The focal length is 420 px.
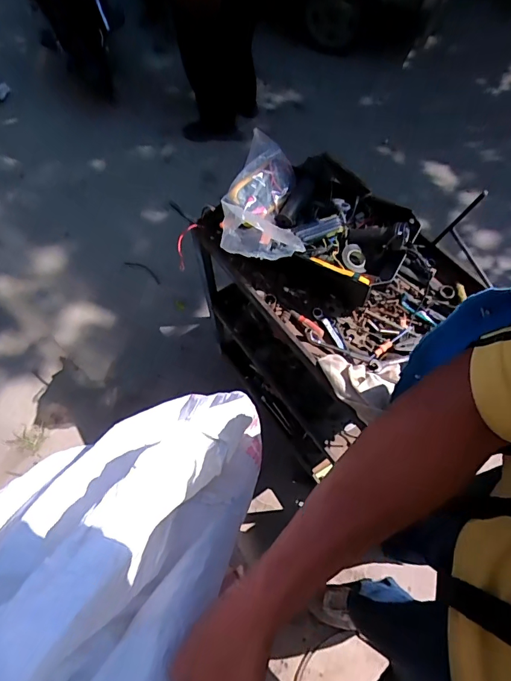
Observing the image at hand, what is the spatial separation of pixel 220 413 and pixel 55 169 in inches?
64.12

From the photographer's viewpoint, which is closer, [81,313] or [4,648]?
[4,648]

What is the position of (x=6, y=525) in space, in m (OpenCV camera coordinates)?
(-0.294, 0.218, 0.496)

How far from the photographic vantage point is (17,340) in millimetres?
1525

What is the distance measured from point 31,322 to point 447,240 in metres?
1.399

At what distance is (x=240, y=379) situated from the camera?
4.367 ft

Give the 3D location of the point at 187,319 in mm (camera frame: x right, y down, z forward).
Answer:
(-264, -82, 1624)

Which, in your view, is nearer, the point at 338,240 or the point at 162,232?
the point at 338,240

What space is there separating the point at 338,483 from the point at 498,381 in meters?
0.136

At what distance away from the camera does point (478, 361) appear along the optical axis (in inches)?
11.72

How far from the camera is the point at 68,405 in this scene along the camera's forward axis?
1.453m

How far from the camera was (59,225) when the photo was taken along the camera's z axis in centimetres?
161.9

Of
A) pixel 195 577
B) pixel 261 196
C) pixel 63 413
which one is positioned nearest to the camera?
pixel 195 577

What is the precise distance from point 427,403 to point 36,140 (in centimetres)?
187.6

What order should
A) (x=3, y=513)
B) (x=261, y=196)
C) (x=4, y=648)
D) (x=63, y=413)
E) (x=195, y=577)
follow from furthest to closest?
(x=63, y=413), (x=261, y=196), (x=3, y=513), (x=195, y=577), (x=4, y=648)

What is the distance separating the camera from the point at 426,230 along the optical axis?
1.868m

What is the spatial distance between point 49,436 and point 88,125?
1154mm

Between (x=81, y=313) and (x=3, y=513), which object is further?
(x=81, y=313)

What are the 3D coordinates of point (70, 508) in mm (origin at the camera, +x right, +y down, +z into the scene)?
(-206, 187, 469)

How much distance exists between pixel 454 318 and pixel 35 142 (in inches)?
72.31

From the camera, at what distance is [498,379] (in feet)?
0.905

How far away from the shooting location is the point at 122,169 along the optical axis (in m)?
1.677

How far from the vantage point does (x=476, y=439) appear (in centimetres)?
30.9
